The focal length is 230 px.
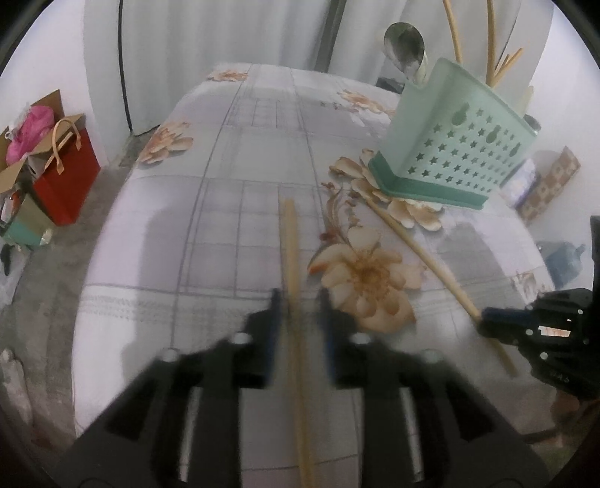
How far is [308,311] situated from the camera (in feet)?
0.430

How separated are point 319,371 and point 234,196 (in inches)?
5.36

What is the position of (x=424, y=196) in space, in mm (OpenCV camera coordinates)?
(132, -45, 219)

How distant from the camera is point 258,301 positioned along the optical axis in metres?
0.128

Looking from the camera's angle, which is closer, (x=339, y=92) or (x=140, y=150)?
(x=339, y=92)

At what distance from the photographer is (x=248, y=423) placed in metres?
0.086

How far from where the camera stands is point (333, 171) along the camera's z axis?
0.215 metres

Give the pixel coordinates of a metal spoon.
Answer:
[405,45]

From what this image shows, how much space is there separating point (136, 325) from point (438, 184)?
28.3cm

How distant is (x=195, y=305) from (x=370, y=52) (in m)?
1.177

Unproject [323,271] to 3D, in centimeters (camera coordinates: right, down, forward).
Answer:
(1.4, 2.1, 14.9)

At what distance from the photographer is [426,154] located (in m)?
0.175

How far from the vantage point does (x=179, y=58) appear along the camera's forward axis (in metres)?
0.695

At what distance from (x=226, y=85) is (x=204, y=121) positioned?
0.157 meters

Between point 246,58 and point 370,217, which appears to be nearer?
point 370,217

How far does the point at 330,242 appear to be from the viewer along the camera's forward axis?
0.165 m

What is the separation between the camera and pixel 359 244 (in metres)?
0.169

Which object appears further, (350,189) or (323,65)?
(323,65)
